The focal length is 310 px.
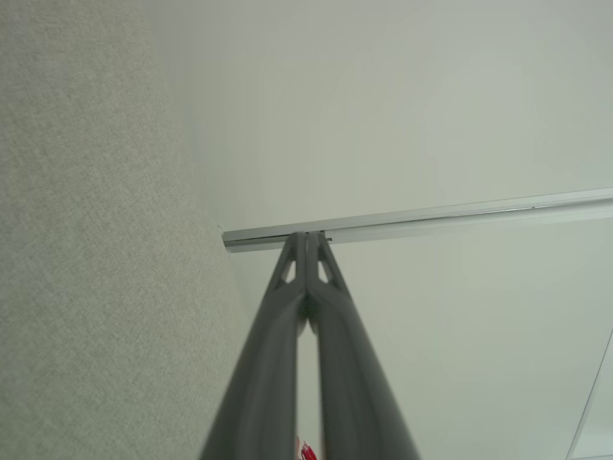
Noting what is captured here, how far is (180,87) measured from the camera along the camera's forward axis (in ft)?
2.026

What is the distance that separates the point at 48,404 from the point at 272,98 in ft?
1.907

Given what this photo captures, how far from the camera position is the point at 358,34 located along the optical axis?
555 millimetres

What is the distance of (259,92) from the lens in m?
0.614

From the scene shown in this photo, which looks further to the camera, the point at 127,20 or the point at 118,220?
the point at 127,20

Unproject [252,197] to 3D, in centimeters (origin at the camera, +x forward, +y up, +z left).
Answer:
(71.9, 7.4, 12.3)

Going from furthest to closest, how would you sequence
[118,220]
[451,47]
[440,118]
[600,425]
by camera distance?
[600,425] > [440,118] > [451,47] > [118,220]

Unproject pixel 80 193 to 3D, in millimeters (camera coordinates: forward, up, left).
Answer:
(192, 23, 138)

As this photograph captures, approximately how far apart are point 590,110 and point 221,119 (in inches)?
28.78

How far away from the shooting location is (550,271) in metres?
0.702

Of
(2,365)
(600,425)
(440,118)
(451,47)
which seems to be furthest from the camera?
(600,425)

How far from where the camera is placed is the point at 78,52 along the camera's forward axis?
0.201 metres

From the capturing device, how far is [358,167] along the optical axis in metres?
0.670

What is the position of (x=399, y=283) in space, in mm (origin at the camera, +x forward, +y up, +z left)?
(783, -135, -233)

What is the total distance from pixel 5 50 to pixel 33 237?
0.097 meters

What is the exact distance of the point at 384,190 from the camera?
689 mm

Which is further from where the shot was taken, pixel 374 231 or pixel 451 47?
pixel 374 231

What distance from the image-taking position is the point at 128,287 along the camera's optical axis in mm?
222

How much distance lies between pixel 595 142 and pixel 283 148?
0.628 m

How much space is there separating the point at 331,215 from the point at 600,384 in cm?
89.5

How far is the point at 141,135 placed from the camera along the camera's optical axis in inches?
10.20

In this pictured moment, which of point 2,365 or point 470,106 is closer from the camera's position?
point 2,365

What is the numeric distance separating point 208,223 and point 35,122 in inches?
8.44
